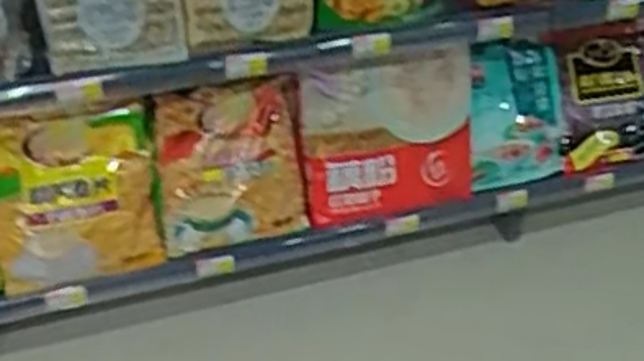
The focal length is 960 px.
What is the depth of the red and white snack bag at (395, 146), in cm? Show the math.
Endpoints: (393, 53), (393, 215)
Actual span ≈ 30.0 cm
Span in pixels = 215 − 53 = 162 px
Distance from the camera = focal length × actual span ÷ span in pixels = 960 × 30.0 ÷ 162 = 177.8 cm
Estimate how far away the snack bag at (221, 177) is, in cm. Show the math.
Endpoints: (216, 86), (237, 244)
Actual span ≈ 27.7 cm
Span in pixels = √((237 − 216)² + (244 − 86)²) = 159 px
Distance from the camera = focal length × actual span ÷ span in pixels = 960 × 27.7 ÷ 159 = 167.2 cm
